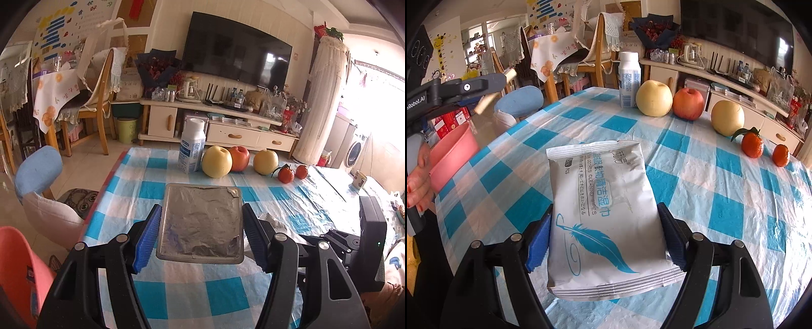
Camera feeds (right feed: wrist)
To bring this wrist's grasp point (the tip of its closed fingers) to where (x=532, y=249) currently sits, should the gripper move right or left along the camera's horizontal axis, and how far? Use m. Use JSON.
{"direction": "left", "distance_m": 0.039}

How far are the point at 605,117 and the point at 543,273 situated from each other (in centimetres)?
30.4

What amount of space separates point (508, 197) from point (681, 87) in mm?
1423

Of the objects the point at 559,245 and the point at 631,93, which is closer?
the point at 559,245

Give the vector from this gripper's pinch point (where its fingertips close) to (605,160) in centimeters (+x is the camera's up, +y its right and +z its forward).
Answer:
(4.0, -0.3, 0.5)

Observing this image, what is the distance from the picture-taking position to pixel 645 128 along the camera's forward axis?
0.285 metres

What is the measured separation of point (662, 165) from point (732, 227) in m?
0.134

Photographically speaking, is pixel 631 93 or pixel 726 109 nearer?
pixel 726 109

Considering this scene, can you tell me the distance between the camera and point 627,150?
14.6cm

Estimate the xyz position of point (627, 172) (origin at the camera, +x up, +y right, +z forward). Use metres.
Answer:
(-0.005, 0.015, 0.122)

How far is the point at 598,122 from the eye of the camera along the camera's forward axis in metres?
0.309

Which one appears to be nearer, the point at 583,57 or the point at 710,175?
the point at 710,175

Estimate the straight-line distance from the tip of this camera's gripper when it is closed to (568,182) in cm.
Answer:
4.1

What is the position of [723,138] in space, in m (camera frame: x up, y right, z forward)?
(0.058, 0.247, 0.259)

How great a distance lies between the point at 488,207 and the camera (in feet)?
0.554

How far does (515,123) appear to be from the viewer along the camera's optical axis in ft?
1.158

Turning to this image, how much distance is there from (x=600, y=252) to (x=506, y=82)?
159mm

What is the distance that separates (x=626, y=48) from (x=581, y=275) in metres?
1.664

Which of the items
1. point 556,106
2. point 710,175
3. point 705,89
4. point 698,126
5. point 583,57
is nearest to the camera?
point 710,175

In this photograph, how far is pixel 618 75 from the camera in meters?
0.309

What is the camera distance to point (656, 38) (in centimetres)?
92.8

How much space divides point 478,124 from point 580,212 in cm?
243.3

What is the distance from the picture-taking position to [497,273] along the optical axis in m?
0.107

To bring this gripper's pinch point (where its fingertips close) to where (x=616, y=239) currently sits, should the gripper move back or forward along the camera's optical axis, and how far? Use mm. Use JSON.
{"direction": "back", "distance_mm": 42}

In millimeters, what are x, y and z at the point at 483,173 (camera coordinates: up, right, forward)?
(-16, -225, 218)

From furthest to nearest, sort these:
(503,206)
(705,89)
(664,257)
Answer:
(705,89)
(503,206)
(664,257)

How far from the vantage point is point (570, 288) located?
7.2 centimetres
